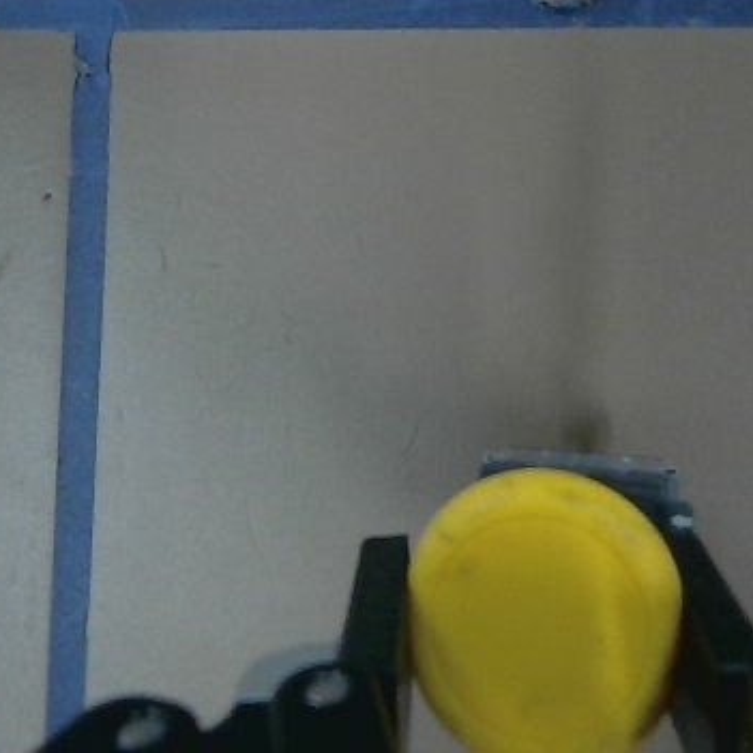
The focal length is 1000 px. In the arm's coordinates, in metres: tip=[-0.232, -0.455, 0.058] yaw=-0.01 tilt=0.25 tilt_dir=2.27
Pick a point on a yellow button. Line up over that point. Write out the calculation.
Yellow button: at (545, 586)
Going straight down, the gripper lands at: (531, 600)
Gap right in the image: about 0.005 m
Gap up in the image: about 0.010 m
Image right, in the arm's axes = (cos(yaw), sin(yaw)) = (cos(-0.01), sin(-0.01)) = (1.000, -0.010)
Image up, in the arm's axes = (-sin(yaw), cos(yaw)) = (0.010, 1.000)
Move = gap right * image right + gap up * image up = 0.005 * (1.000, -0.010) + 0.010 * (0.010, 1.000) = (0.005, 0.010) m
Target = tip + move = (-0.232, -0.455) + (0.005, 0.010) = (-0.227, -0.445) m
Length of the move = sqrt(0.005^2 + 0.010^2) = 0.011 m
Already lined up (within 0.02 m)? 0.011 < 0.02, so yes
